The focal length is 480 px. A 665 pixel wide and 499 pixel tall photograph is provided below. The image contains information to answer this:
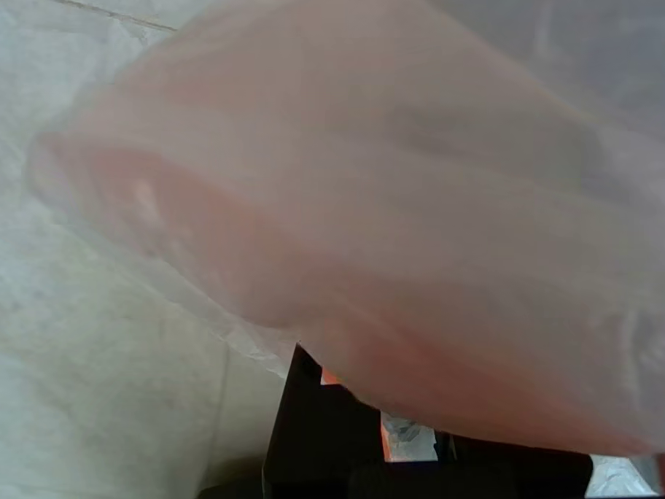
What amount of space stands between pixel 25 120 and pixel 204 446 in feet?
1.272

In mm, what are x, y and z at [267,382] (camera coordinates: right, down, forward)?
(-67, 139, 492)

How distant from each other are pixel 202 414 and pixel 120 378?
0.308 feet

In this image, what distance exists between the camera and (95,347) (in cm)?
46.8

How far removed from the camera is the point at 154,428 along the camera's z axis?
0.535 metres

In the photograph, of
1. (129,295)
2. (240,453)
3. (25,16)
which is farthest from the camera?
(240,453)

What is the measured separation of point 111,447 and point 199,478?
0.366ft

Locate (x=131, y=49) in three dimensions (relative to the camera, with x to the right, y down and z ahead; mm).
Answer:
(-129, -128, 311)

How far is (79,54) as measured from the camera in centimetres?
31.4

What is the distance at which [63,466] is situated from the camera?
1.899 feet

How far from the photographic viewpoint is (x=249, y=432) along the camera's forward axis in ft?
1.755

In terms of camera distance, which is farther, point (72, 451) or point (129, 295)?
point (72, 451)

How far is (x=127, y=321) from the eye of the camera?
45.0cm

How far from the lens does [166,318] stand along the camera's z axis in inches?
17.59

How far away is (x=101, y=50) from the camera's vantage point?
313 mm

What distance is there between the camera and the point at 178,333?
457mm

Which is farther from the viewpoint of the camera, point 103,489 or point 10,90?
point 103,489

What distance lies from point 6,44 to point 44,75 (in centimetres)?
2.6

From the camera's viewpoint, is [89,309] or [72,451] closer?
[89,309]

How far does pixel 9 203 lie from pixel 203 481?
398 mm

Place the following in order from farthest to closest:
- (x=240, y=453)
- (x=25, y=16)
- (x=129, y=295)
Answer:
(x=240, y=453), (x=129, y=295), (x=25, y=16)

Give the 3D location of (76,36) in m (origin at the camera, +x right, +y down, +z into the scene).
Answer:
(-0.163, -0.135, 0.308)

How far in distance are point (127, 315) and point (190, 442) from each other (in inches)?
7.60
